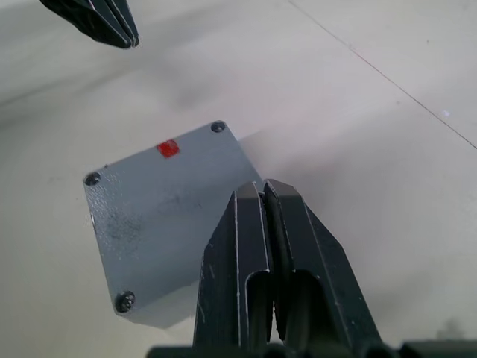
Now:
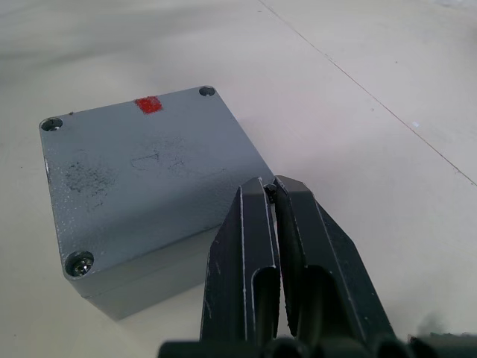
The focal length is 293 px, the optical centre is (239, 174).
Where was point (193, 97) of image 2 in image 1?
[205, 134]
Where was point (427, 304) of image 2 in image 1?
[447, 311]
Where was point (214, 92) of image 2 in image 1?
[224, 127]
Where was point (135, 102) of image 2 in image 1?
[156, 148]
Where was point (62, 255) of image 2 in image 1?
[111, 294]
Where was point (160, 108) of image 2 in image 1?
[178, 151]
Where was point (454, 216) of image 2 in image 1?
out of view
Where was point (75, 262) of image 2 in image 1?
[122, 299]
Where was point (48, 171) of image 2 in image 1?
[94, 223]
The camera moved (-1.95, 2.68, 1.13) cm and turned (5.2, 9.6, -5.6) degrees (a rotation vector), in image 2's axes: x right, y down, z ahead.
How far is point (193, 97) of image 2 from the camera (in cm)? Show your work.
Match in image 1: (205, 134)
Lens distortion: small
Without the rotation = (205, 134) rotated by (-5.2, -9.6, 5.6) degrees = (157, 154)
Shift in y = 154 − 97 = 57 px
Pixels from centre = 154 − 174 = -20 px
Depth = (focal length × move down − pixels from centre × move ahead) ÷ shift = (293 × 2.68 − (-20) × 1.13) ÷ 57 = (785.24 − (-22.6)) ÷ 57 = 807.84 ÷ 57 = 14.2 cm
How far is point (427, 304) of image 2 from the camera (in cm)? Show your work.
Match in image 1: (447, 311)
Lens distortion: small
Without the rotation = (447, 311) rotated by (-5.2, -9.6, 5.6) degrees = (374, 347)
Shift in x = 374 − 427 = -53 px
Pixels from centre = 374 − 239 = 135 px
Depth = (focal length × move right − pixels from centre × move ahead) ÷ shift = (293 × (-1.95) − 135 × 1.13) ÷ (-53) = (-571.35 − 152.55) ÷ (-53) = -723.9 ÷ (-53) = 13.7 cm
